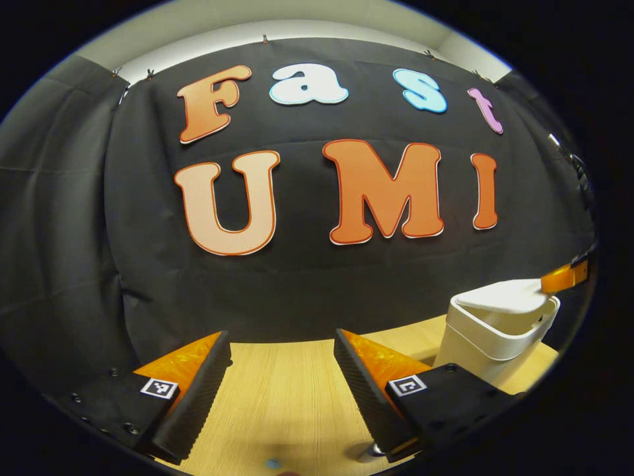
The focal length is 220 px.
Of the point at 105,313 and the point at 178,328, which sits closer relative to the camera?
the point at 105,313

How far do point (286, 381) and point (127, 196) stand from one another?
68.2 cm

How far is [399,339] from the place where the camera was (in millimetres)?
482

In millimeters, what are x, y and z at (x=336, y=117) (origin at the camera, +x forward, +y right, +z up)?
(468, 66, 353)

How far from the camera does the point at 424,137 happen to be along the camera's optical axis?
49.4 cm

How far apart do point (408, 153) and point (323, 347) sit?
636mm

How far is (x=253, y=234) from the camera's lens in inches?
19.37

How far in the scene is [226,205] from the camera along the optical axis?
480 millimetres

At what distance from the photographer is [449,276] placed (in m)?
0.578

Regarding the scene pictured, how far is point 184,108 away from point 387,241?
73.3cm

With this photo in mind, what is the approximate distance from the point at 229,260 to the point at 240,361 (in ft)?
1.000

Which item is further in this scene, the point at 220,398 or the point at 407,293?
the point at 407,293

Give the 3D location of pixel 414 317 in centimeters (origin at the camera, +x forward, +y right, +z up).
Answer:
(57.9, 32.1, -27.8)

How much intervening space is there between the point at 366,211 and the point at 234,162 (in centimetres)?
35.3

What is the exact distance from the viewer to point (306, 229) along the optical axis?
50.2 cm

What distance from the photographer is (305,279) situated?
520mm

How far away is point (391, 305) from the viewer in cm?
55.9

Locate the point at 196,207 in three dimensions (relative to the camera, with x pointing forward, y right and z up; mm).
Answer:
(474, -306, 93)

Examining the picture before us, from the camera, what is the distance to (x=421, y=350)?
1.422ft

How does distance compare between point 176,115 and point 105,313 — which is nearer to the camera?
point 105,313

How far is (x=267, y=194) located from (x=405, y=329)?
1.877 ft
